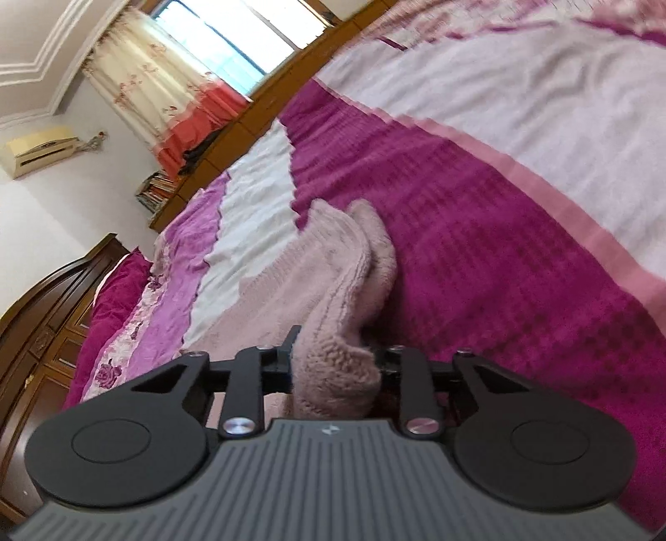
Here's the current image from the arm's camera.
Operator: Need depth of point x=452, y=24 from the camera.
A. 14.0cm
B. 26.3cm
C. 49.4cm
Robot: C. 49.4cm
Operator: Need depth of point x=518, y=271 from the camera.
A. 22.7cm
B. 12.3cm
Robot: B. 12.3cm
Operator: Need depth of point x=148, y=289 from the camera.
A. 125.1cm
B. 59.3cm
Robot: A. 125.1cm
